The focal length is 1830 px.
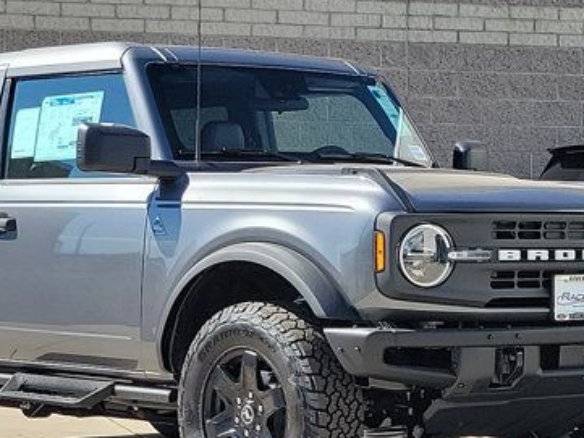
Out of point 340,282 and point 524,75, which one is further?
point 524,75

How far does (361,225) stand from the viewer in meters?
6.75

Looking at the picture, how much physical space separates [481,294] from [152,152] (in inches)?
65.9

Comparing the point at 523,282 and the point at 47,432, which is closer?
the point at 523,282

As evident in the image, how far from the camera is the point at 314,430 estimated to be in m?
6.73

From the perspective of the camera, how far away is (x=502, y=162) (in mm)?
14597

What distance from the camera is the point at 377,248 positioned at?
22.0ft

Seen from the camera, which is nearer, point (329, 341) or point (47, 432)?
point (329, 341)

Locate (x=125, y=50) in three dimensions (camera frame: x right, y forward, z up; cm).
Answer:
(-74, 809, 74)

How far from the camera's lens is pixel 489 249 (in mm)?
6869

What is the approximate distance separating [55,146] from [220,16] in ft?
19.7

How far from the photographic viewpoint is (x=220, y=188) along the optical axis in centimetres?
737

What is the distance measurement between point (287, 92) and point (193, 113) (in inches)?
21.7

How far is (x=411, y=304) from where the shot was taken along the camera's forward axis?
22.0ft

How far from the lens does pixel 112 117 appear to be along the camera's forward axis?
8046 mm

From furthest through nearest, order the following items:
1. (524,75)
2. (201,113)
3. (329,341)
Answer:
1. (524,75)
2. (201,113)
3. (329,341)

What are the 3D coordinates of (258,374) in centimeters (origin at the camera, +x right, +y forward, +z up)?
(-13, 714, -61)

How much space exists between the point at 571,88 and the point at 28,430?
6.20 metres

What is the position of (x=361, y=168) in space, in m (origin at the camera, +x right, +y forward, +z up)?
(0.27, 7.14, 0.20)

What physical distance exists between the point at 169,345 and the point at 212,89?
1.24 meters

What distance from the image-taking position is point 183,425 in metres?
7.26

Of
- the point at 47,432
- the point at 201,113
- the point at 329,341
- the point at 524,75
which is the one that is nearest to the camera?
the point at 329,341

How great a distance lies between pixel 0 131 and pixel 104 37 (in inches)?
216
